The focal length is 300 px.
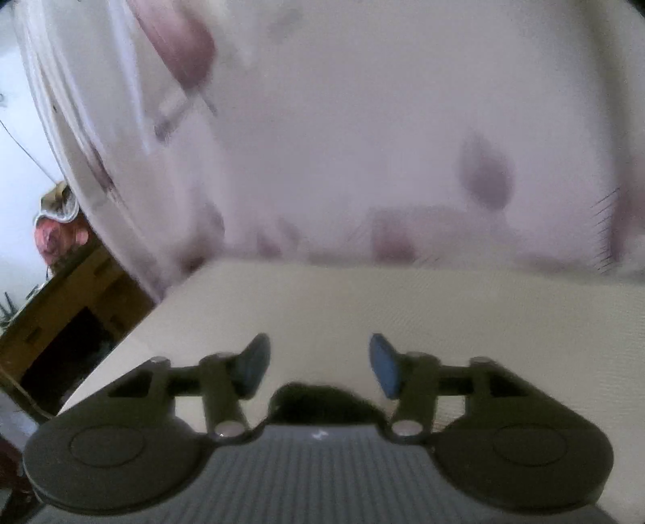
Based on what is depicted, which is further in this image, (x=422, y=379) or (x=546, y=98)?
(x=546, y=98)

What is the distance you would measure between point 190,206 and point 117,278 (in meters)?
0.624

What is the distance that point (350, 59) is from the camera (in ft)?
0.774

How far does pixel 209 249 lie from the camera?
0.695m

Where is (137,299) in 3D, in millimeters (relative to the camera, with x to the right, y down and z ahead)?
(-726, 126, 1042)

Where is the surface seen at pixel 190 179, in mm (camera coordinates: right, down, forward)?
(-261, -179, 550)

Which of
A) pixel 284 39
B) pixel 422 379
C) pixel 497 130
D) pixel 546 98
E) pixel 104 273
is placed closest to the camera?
pixel 422 379

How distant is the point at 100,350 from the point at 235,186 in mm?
1055

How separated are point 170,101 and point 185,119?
4.9 cm

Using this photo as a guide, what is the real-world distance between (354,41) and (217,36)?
154 mm

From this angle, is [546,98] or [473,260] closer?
[546,98]

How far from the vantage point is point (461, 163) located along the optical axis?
0.256m

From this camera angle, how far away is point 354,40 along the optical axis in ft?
0.720

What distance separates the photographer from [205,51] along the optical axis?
0.841 feet

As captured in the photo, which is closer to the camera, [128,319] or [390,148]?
[390,148]

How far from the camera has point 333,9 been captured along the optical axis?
20.3 cm

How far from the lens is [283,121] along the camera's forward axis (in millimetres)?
318

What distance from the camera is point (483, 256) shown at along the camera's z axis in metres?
0.309

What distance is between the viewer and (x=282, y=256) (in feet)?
1.756

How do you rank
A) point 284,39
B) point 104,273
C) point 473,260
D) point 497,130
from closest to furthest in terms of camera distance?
point 497,130 < point 284,39 < point 473,260 < point 104,273

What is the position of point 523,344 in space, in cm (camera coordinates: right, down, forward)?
(17.2, 6.5, 20.8)

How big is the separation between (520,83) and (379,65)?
0.128 meters

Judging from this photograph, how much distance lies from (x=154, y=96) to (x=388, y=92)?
0.437 meters
